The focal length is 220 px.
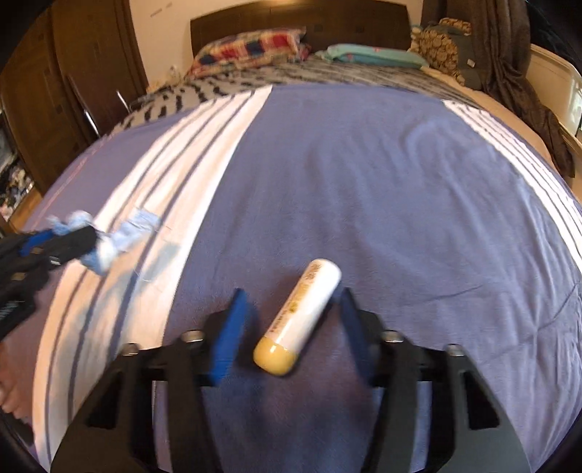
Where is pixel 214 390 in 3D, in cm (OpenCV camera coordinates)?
(-4.1, 8.1, 9.6)

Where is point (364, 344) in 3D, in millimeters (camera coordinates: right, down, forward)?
(27, 38, 73)

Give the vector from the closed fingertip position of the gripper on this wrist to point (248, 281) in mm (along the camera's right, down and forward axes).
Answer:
(-28, -10, 10)

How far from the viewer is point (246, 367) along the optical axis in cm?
10.5

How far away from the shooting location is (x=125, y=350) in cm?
6.1

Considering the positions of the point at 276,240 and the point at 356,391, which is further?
the point at 276,240

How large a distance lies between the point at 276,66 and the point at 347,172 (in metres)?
0.948

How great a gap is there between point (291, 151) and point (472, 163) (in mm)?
246

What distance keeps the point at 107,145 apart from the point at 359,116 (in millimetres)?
683

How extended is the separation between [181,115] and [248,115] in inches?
9.92

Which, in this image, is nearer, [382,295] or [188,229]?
[382,295]

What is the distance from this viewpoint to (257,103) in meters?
0.392

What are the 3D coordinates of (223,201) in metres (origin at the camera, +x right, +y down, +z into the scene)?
(-0.060, -0.035, 0.194)

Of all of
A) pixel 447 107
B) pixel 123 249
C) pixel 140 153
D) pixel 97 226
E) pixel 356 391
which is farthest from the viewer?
pixel 447 107

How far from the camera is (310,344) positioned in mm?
110

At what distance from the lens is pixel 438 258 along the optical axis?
0.134 m

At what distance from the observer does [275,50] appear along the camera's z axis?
2.681 ft

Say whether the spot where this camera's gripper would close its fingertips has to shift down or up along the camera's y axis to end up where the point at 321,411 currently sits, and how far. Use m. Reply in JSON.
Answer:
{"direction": "down", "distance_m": 0.047}

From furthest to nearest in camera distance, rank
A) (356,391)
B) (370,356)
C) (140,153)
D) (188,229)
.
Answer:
1. (140,153)
2. (188,229)
3. (356,391)
4. (370,356)

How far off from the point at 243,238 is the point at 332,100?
0.345 m

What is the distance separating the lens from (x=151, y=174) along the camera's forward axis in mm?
263

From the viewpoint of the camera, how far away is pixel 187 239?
0.169 metres

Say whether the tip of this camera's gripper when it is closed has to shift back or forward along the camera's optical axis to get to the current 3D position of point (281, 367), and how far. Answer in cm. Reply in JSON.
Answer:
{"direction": "back", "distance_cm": 3.2}

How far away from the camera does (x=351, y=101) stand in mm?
355

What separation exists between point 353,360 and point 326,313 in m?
0.031

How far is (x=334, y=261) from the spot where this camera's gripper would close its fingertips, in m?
0.038

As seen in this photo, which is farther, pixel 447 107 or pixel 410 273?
pixel 447 107
